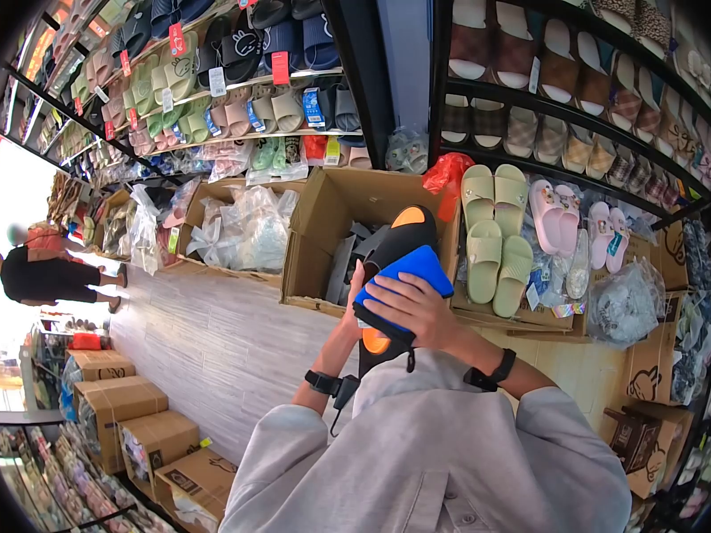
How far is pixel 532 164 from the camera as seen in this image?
679 millimetres

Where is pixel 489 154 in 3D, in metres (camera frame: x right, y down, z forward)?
(0.414, -0.351, 0.726)

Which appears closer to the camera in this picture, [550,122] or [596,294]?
[550,122]

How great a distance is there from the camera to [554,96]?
405 mm

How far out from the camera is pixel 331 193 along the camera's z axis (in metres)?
1.03

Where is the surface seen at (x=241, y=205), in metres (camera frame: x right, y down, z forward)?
(-0.540, -0.294, 1.196)

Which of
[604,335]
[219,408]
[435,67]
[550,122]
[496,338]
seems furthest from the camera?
[219,408]

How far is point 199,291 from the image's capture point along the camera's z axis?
193.3 cm

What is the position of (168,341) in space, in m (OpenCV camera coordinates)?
(-1.630, 0.636, 1.902)

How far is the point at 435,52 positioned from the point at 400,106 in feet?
1.78

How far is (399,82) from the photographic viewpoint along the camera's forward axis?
0.76 meters

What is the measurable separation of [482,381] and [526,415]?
108 mm

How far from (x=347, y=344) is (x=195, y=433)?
2055 millimetres

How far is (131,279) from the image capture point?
2.17 m

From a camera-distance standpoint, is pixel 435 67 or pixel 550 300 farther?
pixel 550 300

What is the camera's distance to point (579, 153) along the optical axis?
22.25 inches

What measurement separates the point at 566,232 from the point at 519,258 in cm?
19.6

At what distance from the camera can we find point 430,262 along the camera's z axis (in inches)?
15.97

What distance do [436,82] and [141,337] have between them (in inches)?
114.78

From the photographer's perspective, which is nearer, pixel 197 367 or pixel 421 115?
pixel 421 115

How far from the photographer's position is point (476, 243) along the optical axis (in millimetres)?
698

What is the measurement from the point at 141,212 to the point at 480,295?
70.99 inches

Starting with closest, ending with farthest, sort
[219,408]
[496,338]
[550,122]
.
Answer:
[550,122]
[496,338]
[219,408]
